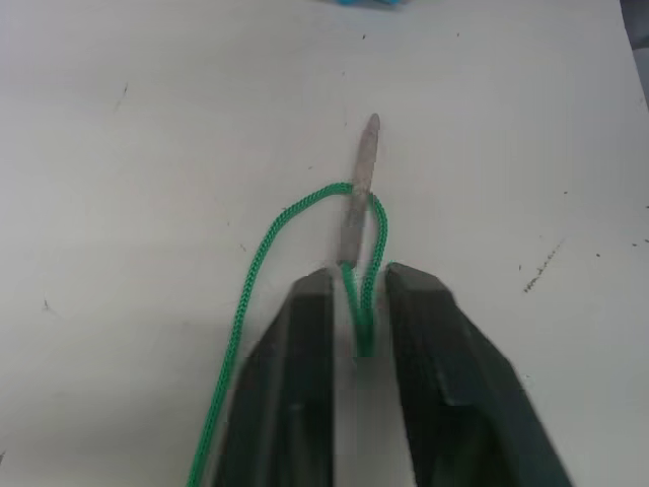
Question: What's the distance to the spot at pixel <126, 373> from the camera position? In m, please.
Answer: 0.092 m

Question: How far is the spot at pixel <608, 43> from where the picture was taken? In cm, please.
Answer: 14.3 cm

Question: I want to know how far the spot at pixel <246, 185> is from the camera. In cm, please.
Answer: 11.2 cm

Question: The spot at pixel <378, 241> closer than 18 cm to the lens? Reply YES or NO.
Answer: YES

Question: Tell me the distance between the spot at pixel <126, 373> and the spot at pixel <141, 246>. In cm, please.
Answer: 3.2 cm

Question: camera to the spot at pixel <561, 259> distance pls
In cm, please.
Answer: 10.8 cm

